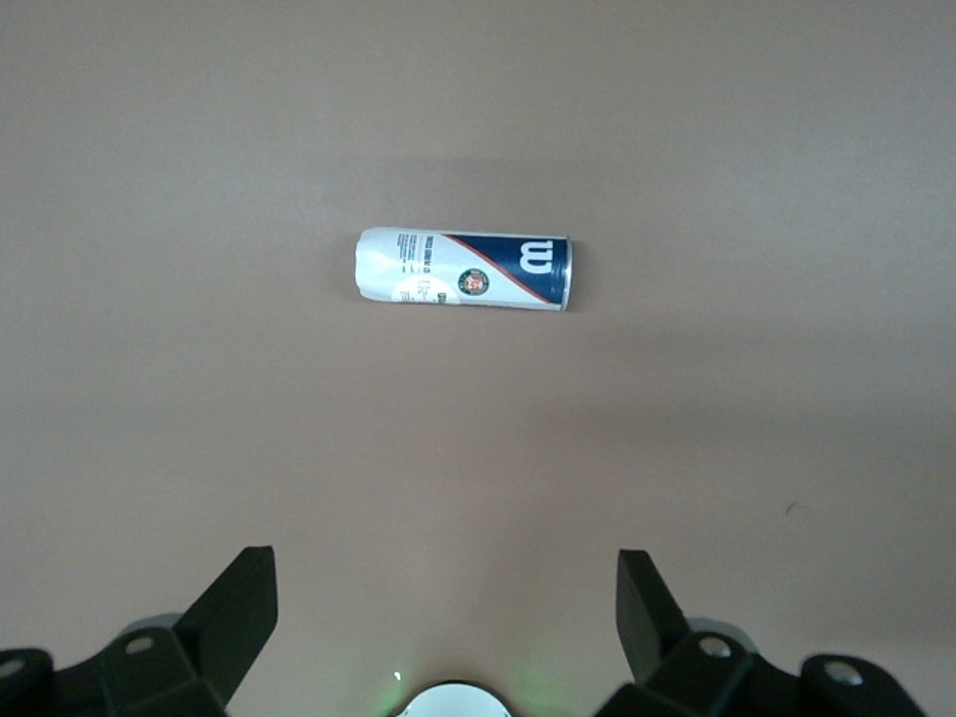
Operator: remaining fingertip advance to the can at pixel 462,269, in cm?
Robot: 41.0 cm.
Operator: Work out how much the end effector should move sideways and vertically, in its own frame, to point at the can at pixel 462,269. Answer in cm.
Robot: Left: 1.0 cm, then up: 11.9 cm.
